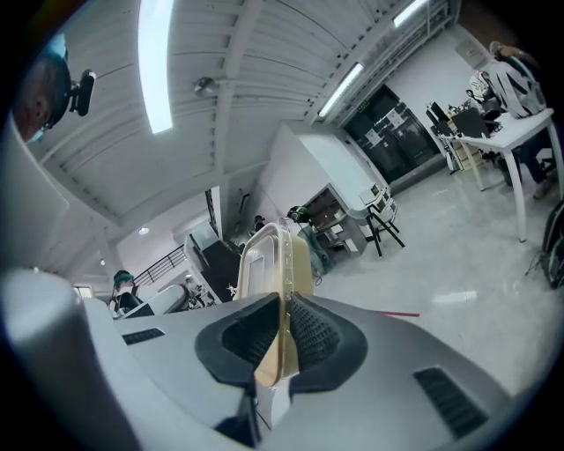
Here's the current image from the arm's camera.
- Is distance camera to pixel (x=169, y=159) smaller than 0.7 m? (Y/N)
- N
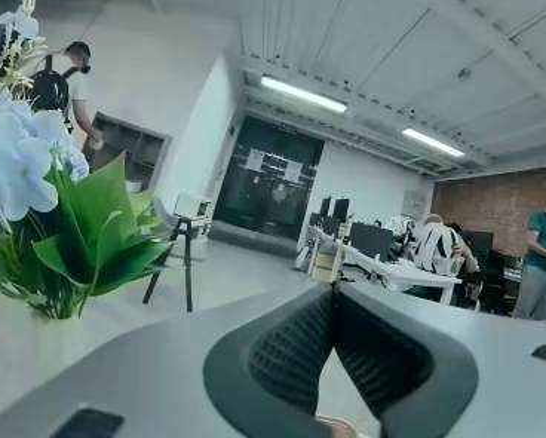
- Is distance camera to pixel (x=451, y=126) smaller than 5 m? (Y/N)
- Y
